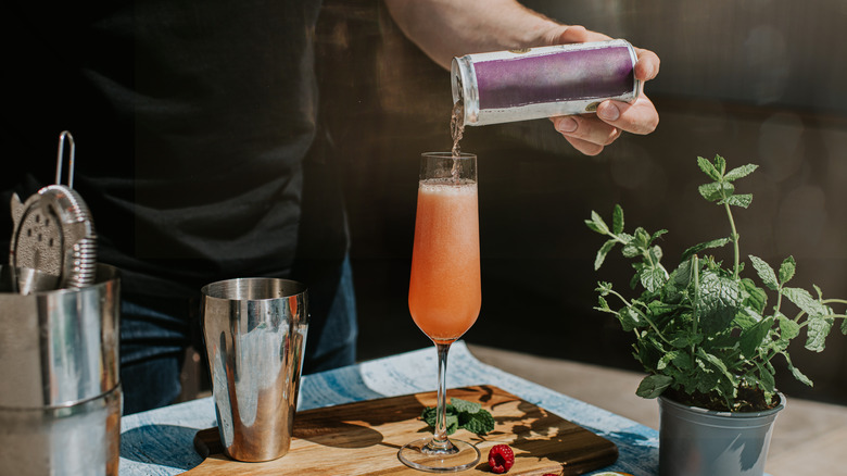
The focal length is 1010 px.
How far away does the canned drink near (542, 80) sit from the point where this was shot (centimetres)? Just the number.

74.1

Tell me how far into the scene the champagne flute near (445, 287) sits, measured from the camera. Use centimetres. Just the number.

80.5

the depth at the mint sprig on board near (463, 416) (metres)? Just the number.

0.836

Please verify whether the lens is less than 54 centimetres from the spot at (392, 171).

no

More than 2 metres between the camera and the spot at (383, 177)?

no

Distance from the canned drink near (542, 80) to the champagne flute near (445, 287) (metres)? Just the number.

0.182

